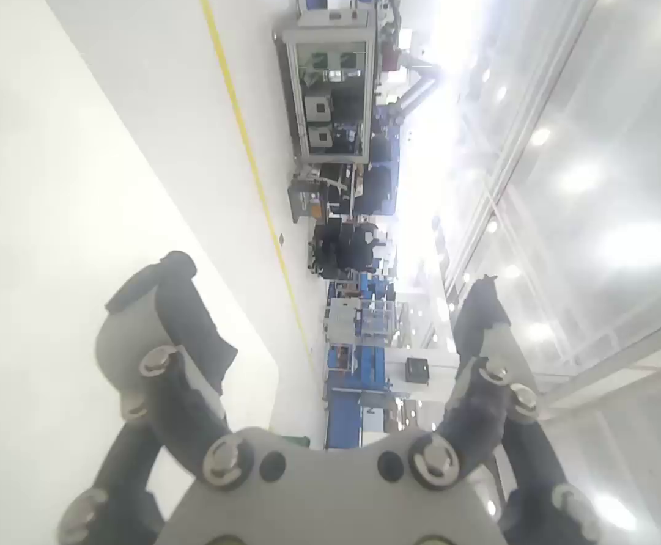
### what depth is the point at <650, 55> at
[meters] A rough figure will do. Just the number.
3.2

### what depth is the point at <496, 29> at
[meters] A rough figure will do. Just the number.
5.3

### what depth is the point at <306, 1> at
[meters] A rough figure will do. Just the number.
3.4

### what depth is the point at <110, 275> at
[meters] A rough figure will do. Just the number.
0.3

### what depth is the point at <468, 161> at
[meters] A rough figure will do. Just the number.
6.1

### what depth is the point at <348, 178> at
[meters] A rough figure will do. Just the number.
3.5

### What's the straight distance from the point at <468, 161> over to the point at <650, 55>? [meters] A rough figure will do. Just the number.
3.0

